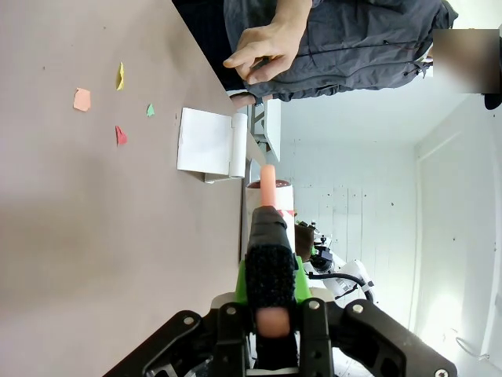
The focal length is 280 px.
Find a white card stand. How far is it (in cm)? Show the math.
Location: (212, 144)
Edges: (179, 143), (245, 150)
Apparent size = sqrt((245 - 179)^2 + (150 - 143)^2) = 66 px
Real size: about 10.9 cm
Distance = focal length * real size / apparent size = 280 * 10.9 / 66 = 46.2 cm
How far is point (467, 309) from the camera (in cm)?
211.6
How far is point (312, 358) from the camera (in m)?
0.074
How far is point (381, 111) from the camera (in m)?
3.513
